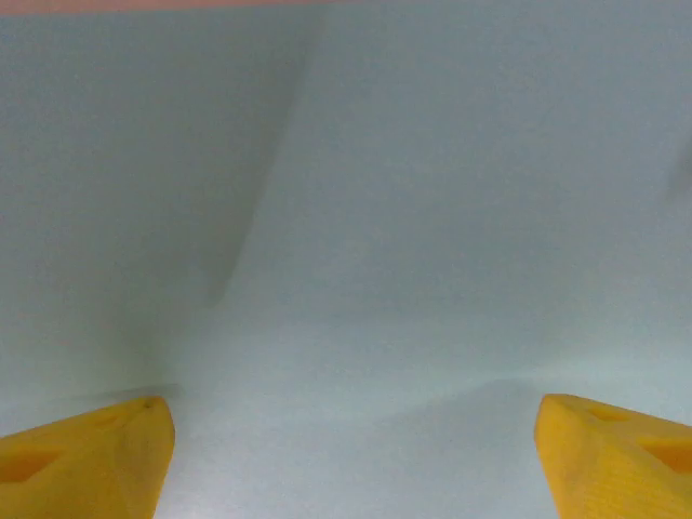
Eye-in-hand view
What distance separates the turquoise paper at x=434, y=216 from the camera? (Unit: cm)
About 8.7 cm.
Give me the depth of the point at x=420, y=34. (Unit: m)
About 0.072 m.
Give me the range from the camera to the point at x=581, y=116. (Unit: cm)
About 8.0 cm.
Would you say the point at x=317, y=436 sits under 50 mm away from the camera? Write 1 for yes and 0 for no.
0
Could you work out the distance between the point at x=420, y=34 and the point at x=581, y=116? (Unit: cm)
About 3.5 cm.
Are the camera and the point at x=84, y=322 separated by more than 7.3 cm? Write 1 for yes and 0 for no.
1
